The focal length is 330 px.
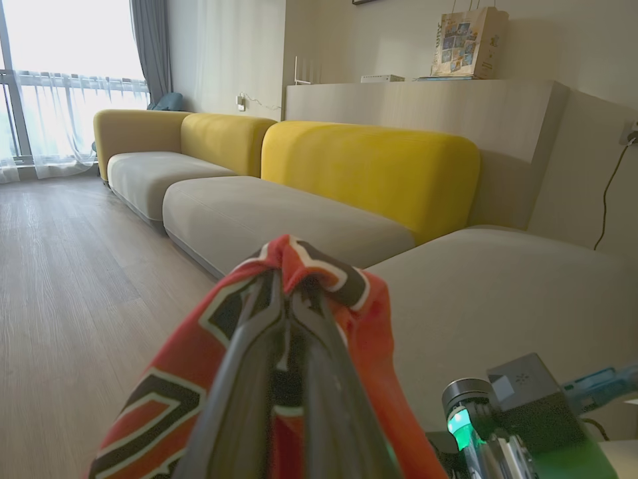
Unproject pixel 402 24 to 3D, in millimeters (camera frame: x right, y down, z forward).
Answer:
(450, -1163, 1747)

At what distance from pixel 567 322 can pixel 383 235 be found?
1.826 ft

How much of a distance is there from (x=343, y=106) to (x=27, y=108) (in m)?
3.01

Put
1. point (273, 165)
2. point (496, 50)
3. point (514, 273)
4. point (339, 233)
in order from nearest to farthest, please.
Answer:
point (514, 273)
point (339, 233)
point (496, 50)
point (273, 165)

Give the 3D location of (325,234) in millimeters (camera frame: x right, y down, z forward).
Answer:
(18, -16, 1009)

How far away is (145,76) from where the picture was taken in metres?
3.25

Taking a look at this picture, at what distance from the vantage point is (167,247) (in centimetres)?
166.3

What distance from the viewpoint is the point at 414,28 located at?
170.3 centimetres

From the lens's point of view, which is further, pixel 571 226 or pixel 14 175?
pixel 14 175

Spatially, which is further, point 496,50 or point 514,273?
point 496,50

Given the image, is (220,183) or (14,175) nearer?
(220,183)

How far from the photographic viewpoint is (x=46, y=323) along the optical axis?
1.03 meters

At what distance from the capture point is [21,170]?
272.1 centimetres

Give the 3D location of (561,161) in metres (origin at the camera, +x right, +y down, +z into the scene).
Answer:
(0.937, -0.304, 1.300)

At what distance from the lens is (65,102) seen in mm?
2909

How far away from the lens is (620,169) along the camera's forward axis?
1.18m

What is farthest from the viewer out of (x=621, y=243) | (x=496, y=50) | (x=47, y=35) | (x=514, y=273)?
(x=47, y=35)

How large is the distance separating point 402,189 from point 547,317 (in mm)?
695

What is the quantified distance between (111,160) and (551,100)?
104.46 inches

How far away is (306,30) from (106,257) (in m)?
1.85

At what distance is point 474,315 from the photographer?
627mm

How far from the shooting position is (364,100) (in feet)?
5.44

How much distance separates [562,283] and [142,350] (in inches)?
45.01
